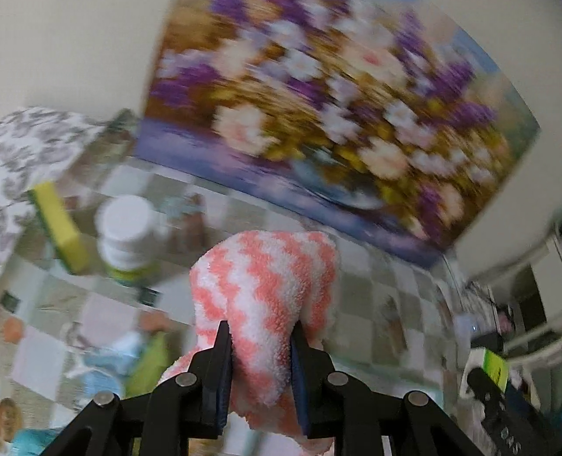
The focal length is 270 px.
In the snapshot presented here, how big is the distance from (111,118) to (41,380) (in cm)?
45.0

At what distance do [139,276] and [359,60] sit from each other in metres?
0.365

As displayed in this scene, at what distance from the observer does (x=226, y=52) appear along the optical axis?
287mm

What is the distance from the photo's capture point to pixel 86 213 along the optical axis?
0.945 feet

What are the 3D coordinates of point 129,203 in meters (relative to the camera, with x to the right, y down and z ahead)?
(-0.133, -0.025, 0.212)

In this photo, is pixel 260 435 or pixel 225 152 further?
pixel 225 152

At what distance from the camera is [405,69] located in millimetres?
289

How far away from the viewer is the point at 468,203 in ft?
1.339

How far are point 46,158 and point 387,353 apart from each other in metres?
0.629

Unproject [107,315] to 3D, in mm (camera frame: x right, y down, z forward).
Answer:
(-188, 91, 237)

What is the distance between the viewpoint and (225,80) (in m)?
0.311

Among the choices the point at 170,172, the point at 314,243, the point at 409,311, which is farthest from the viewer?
the point at 409,311

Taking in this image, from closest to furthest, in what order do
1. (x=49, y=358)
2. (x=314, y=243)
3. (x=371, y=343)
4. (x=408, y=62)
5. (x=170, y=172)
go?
(x=314, y=243)
(x=49, y=358)
(x=408, y=62)
(x=371, y=343)
(x=170, y=172)

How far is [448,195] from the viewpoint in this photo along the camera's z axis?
40.2cm

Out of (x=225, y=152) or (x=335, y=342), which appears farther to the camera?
(x=225, y=152)

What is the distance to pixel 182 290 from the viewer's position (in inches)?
11.46

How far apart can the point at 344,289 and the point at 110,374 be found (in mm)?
328

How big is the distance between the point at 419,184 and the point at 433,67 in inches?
7.51

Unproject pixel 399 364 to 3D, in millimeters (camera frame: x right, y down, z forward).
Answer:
(189, 204, 349)

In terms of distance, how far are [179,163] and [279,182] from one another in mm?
156

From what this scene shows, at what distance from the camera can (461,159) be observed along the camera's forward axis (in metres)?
0.360

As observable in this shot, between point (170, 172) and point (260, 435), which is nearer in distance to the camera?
point (260, 435)

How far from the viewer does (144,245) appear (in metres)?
0.216
